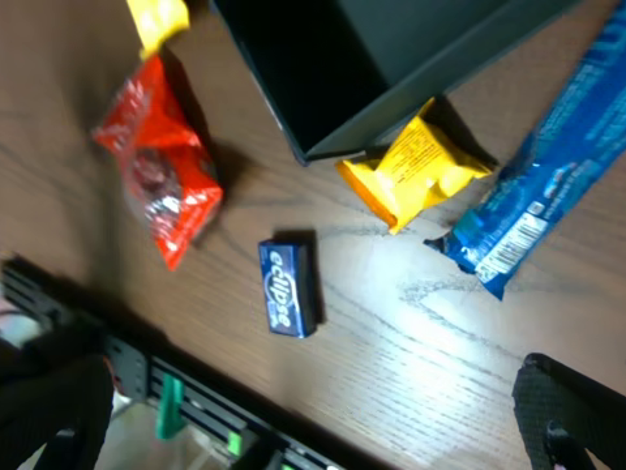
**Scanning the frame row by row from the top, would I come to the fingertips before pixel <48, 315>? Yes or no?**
no

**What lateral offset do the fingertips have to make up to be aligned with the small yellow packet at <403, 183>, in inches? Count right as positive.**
2.3

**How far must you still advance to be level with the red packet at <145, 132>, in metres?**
0.287

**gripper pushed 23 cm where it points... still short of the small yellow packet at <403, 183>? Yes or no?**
no

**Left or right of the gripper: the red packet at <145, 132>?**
left

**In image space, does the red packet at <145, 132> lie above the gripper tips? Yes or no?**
yes

